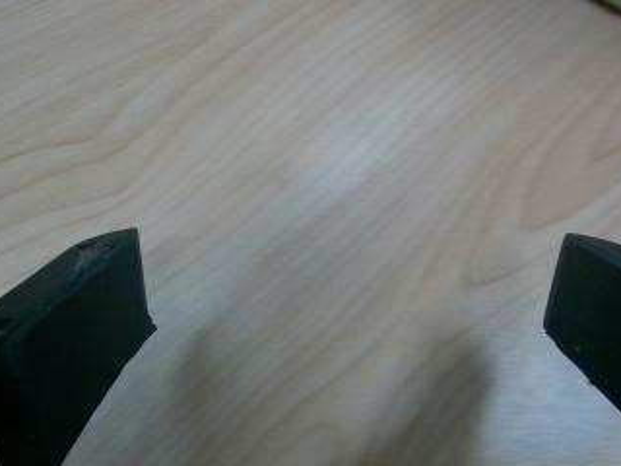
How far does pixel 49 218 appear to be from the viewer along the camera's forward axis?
12.8cm

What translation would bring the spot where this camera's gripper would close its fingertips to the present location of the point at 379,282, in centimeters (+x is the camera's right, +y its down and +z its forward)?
(1.1, 0.7, 0.7)

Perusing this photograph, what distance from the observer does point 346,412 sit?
105 millimetres

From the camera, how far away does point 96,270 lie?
70 mm

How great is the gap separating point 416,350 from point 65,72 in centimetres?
15.6

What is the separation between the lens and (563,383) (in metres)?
0.11

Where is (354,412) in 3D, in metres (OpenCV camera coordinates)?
(0.011, 0.045, 0.105)

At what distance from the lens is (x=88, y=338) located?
0.07 meters

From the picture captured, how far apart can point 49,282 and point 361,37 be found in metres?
0.14

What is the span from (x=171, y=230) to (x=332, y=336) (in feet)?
0.19

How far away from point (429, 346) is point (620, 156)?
0.10 meters

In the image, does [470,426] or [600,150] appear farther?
[600,150]

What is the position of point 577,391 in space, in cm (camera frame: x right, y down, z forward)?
(6.9, 4.1, 10.8)

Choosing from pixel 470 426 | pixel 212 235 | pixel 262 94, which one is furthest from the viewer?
pixel 262 94

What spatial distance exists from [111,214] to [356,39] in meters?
0.11

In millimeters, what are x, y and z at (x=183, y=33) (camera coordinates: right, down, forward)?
(-50, -78, 165)

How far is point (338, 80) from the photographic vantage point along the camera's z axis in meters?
0.15

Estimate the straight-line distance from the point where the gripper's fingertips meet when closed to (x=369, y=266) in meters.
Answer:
0.01

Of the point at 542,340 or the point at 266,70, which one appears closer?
the point at 542,340

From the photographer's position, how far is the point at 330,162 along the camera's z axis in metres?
0.14

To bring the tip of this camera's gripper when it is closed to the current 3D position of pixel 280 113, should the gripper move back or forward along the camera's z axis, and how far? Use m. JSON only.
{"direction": "forward", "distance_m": 0.034}

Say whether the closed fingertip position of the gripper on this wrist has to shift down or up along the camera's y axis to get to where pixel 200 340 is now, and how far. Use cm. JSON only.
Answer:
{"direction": "down", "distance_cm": 2.1}

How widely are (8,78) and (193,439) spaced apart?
145 mm

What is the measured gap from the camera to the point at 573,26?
170 millimetres

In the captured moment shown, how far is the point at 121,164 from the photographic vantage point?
0.449ft

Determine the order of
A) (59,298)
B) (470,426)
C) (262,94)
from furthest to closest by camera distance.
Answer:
(262,94) > (470,426) > (59,298)

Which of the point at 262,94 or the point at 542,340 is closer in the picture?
the point at 542,340
